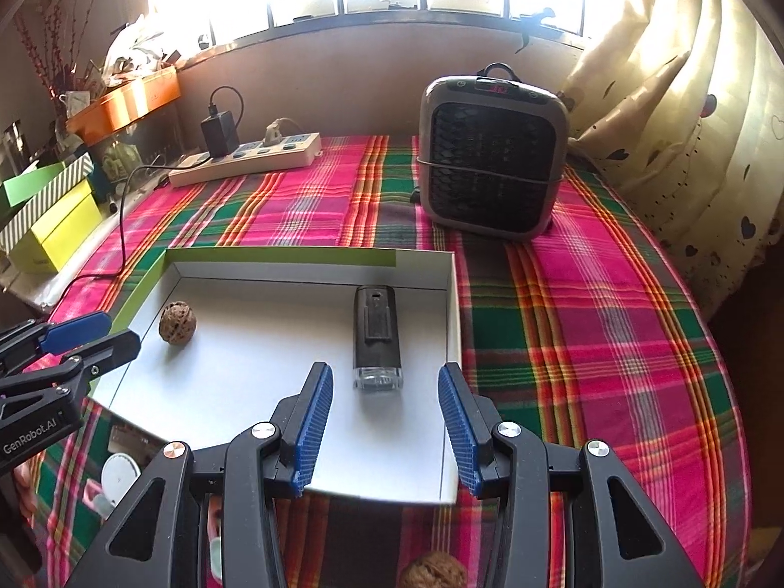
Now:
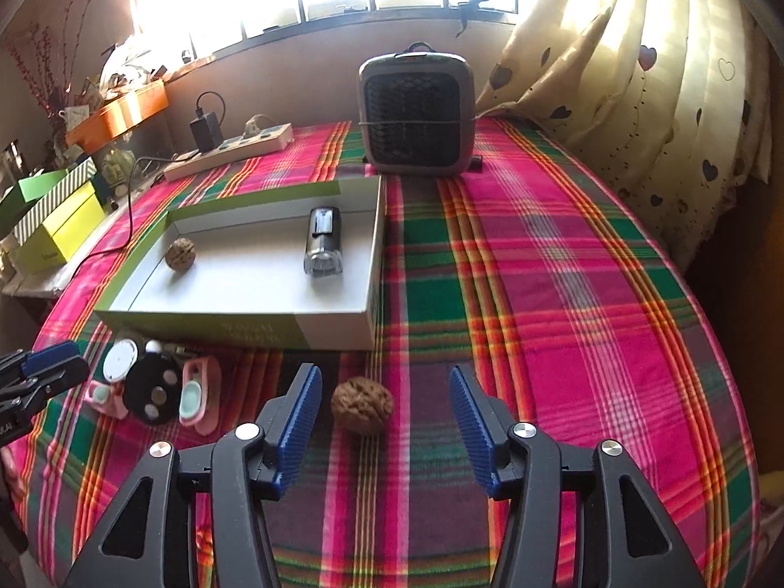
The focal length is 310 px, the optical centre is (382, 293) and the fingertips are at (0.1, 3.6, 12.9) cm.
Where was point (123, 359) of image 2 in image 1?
[124, 480]
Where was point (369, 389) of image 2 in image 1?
[448, 574]
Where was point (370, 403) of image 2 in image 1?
out of view
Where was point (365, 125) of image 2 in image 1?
[427, 165]
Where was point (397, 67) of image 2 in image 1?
[477, 97]
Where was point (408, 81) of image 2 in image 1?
[490, 118]
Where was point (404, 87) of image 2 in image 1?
[484, 125]
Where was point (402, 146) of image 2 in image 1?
[470, 200]
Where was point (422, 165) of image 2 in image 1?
[491, 227]
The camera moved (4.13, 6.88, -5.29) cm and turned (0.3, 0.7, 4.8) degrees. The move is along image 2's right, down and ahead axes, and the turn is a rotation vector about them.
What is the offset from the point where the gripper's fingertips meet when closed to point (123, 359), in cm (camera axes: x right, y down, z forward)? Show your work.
Same point in image 1: (124, 480)
Lens distortion: too large to triangulate
Depth ≈ 14.7 cm
Right of the camera ≈ -17.0 cm
Down from the camera ≈ 4.4 cm
Offset = (right, down, depth) - fingertips = (-17.0, 4.4, 14.7) - (0.1, 3.6, 12.9) = (-17.1, 0.8, 1.8) cm
Would closing now pinch that exact spot? no
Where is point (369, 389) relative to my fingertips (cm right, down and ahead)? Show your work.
Same point in image 1: (448, 574)
Lens distortion: too large to triangulate
Depth ≈ 13.7 cm
Right of the camera ≈ -0.6 cm
Down from the camera ≈ 4.4 cm
Offset = (right, down, depth) - fingertips = (-0.6, 4.4, 13.7) - (0.1, 3.6, 12.9) = (-0.7, 0.8, 0.8) cm
Would closing now pinch that exact spot? maybe
